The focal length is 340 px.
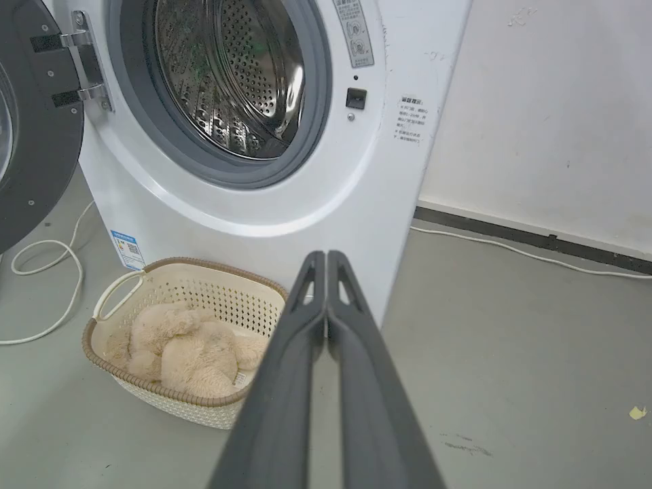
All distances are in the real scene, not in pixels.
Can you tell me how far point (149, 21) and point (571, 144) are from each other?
90.8 cm

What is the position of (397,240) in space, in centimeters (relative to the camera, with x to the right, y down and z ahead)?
(9.7, -0.7, 45.8)

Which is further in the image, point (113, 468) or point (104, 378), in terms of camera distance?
point (104, 378)

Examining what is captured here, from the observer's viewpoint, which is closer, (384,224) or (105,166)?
(384,224)

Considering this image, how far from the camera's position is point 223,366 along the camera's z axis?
53.8 centimetres

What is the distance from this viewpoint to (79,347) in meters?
0.64

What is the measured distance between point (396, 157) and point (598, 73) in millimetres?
636

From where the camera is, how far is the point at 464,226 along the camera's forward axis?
1011mm

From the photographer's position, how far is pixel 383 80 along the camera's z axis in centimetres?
36.1

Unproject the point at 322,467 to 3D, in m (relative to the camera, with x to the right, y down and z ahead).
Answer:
(-0.006, 0.341, 0.508)

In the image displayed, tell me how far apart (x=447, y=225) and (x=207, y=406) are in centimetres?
84.1

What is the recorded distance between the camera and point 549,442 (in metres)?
0.56

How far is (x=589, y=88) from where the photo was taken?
714mm

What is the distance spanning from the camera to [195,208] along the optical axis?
1.921 ft

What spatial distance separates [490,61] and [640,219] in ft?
1.83

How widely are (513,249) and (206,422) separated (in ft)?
2.90

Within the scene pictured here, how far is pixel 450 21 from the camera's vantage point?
0.980ft

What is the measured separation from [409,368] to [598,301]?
542 millimetres

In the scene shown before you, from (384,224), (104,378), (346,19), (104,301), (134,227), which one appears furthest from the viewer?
(134,227)

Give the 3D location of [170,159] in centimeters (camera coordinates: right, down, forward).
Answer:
(-25.9, -14.2, 54.4)

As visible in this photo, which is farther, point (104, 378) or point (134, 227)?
point (134, 227)

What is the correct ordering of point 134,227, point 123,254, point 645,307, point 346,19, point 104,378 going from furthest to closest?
1. point 645,307
2. point 123,254
3. point 134,227
4. point 104,378
5. point 346,19

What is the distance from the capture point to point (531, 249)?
96.1 centimetres
